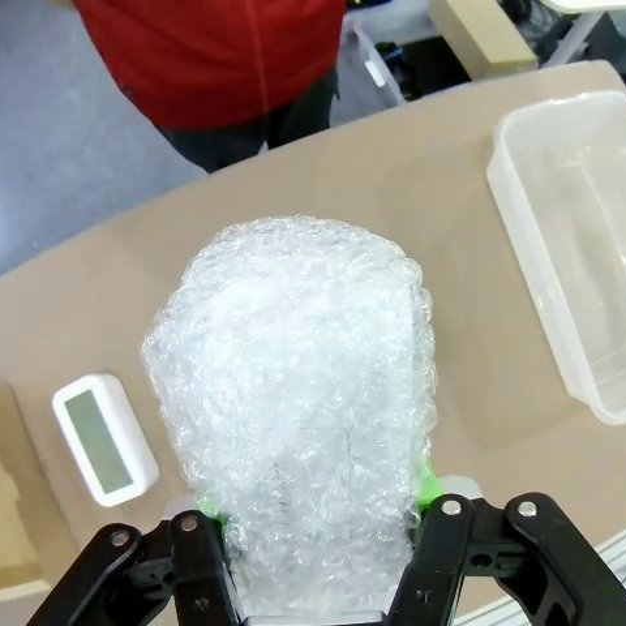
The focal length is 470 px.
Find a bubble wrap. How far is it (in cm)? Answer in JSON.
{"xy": [288, 351], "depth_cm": 9.6}
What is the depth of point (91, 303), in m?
0.51
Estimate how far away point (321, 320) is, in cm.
9.7
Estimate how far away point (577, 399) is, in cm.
48.8
